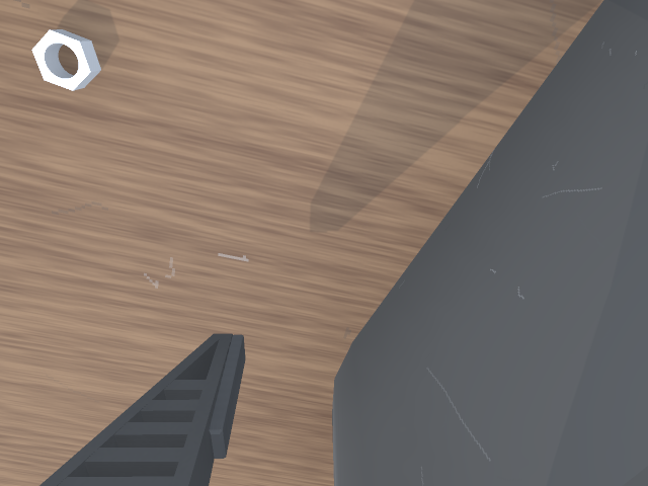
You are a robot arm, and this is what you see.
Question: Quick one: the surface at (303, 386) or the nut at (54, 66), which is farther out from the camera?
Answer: The surface at (303, 386).

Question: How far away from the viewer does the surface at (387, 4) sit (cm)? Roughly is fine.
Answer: 9 centimetres.

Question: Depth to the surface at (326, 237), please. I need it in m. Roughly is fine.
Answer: 0.11 metres.

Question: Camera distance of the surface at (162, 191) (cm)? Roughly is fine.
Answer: 10 centimetres.

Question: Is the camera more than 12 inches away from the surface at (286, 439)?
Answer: No.

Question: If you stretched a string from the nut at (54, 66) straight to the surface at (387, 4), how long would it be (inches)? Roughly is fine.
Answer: 3 inches.

